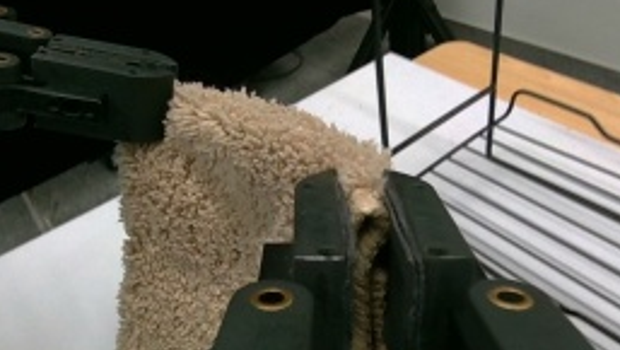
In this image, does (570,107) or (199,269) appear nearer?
(199,269)

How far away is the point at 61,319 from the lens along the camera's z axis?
0.340 m

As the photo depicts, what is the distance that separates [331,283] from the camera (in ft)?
0.247

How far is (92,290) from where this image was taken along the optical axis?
356 millimetres

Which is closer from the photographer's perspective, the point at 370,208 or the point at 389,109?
the point at 370,208

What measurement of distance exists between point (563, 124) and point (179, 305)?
1.194 feet

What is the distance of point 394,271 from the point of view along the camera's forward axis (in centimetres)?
8.7

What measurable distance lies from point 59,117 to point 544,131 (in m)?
0.370

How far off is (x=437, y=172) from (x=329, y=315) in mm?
337

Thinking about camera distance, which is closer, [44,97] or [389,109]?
[44,97]

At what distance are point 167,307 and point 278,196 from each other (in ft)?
0.206

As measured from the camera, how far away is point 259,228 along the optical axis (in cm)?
14.0

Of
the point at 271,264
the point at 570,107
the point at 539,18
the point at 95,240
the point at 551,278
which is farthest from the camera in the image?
the point at 539,18

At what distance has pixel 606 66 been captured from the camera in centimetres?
141.1

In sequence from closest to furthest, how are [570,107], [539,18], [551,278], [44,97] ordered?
[44,97], [551,278], [570,107], [539,18]

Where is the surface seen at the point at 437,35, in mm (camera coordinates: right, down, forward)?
(357, -391, 1464)

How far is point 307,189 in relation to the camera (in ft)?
0.327

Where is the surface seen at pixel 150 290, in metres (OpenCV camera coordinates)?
(-0.051, 0.037, 0.169)

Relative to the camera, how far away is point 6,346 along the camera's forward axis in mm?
330

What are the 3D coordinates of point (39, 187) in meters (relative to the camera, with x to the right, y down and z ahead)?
(-0.814, 0.037, 1.582)

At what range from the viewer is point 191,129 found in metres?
0.152

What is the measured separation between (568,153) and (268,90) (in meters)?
1.441
